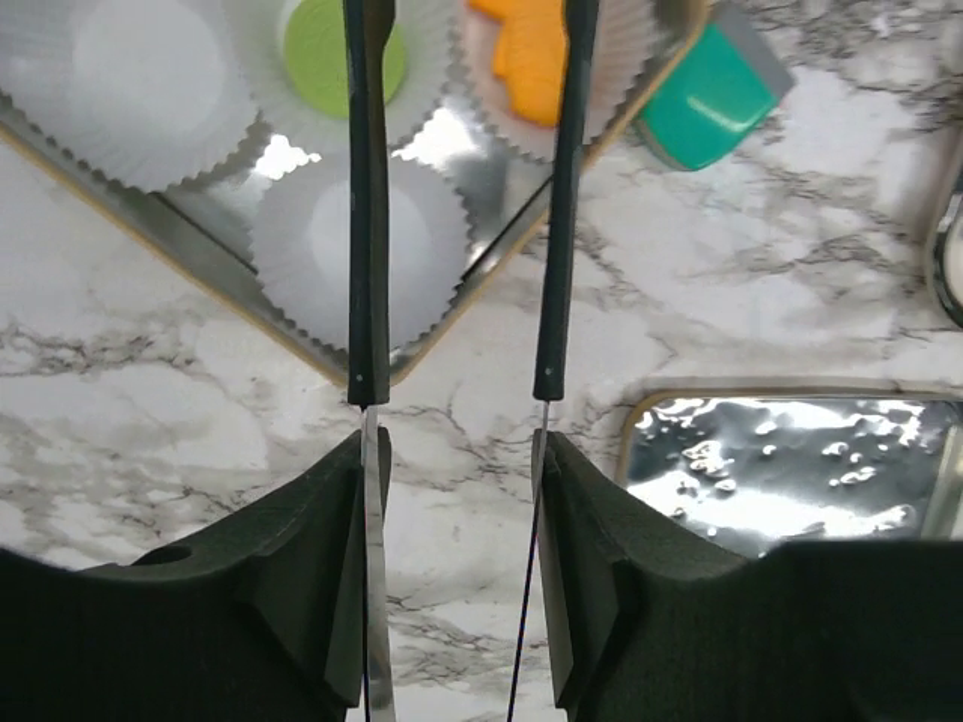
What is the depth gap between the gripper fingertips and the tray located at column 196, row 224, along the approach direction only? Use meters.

0.119 m.

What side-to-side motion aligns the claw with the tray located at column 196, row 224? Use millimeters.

Left by 112 mm.

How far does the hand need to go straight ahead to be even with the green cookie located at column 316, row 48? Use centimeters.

14.7 cm.

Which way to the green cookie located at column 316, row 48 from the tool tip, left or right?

Left.

